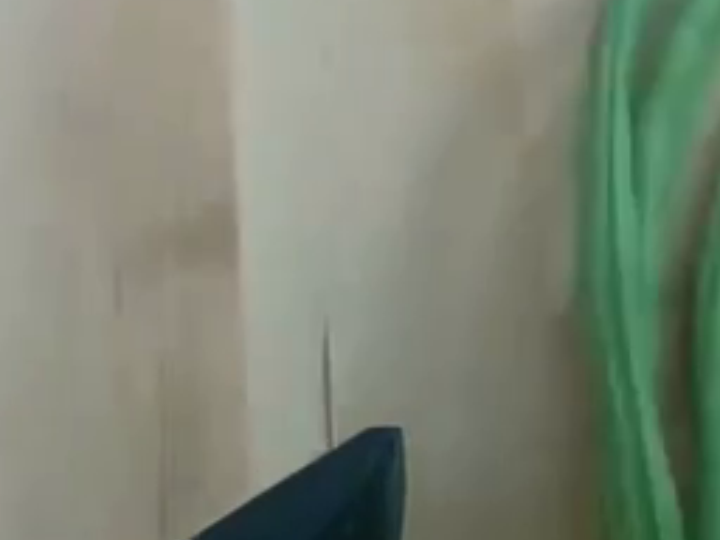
* **the spot at (x=313, y=29) or the spot at (x=710, y=527) farther away:** The spot at (x=313, y=29)
* **depth to the spot at (x=105, y=74):** 155 mm
* **distance camera to the spot at (x=513, y=209):** 139 mm
* **measured distance the spot at (x=187, y=172) to the spot at (x=313, y=29):** 31 mm
* **the spot at (x=347, y=260) ↔ the spot at (x=105, y=74) distance:** 49 mm
* **range to the spot at (x=518, y=40):** 149 mm
* **depth of the spot at (x=187, y=172):** 148 mm
